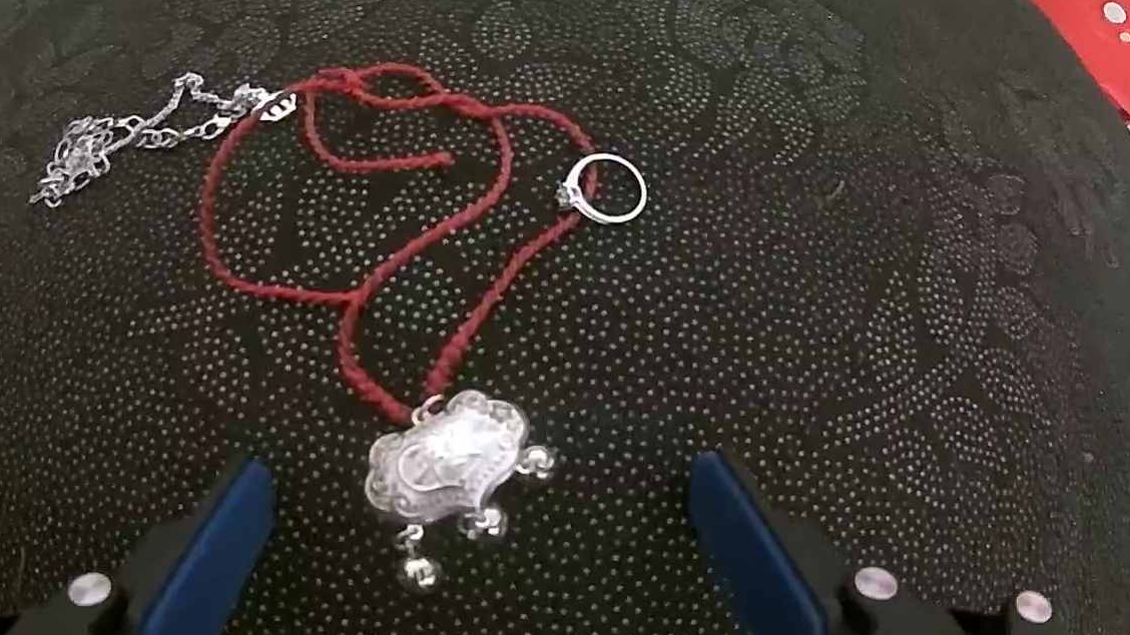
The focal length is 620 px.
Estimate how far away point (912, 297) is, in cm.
13.5
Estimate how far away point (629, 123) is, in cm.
15.8
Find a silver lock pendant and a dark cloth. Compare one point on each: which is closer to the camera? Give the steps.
Silver lock pendant: pixel (449, 467), depth ≈ 10.8 cm
Dark cloth: pixel (784, 206), depth ≈ 14.7 cm
Compare the depths: 10.8 < 14.7
Closer: silver lock pendant
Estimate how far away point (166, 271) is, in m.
0.139
